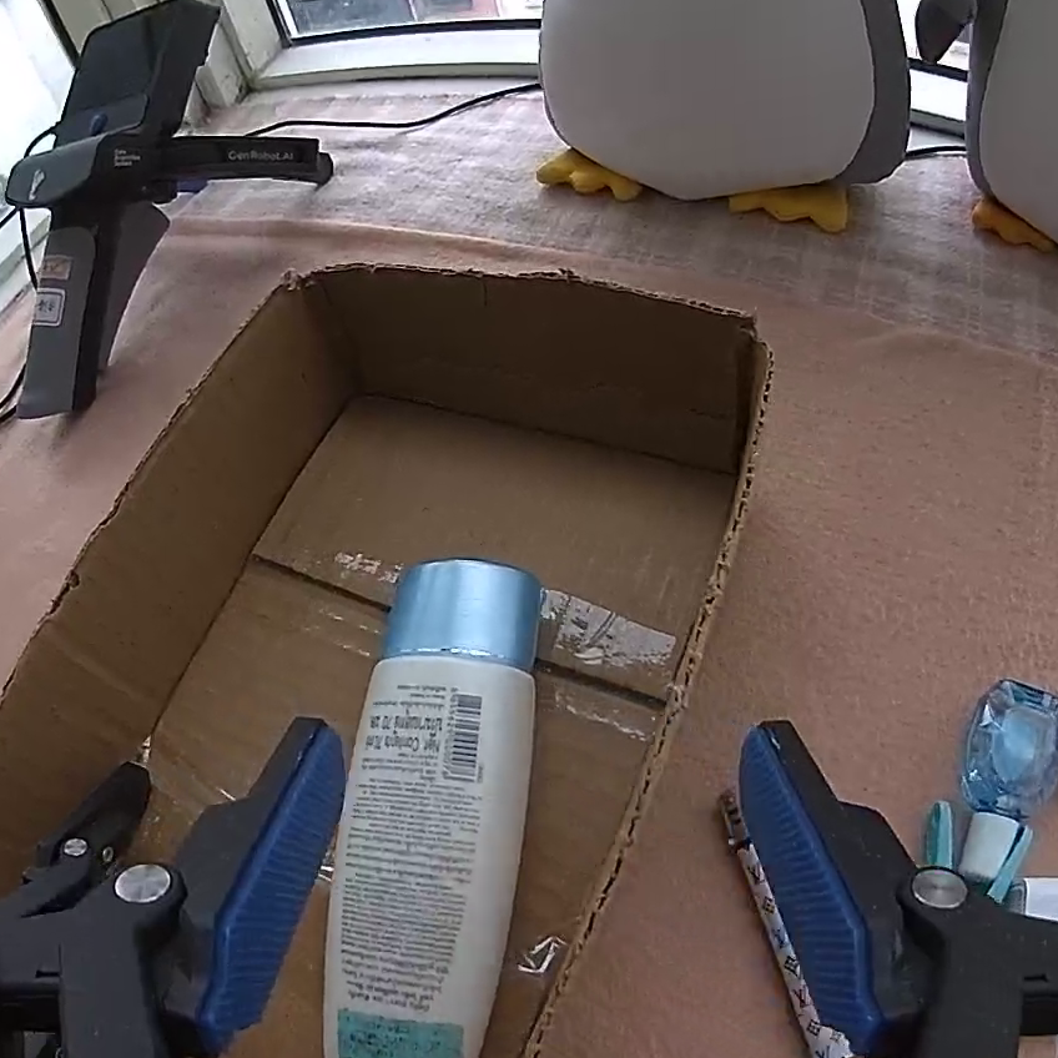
What's the depth of the blue cap @ [456, 604] in this frame? Report lengths in cm. Number only. 20.2
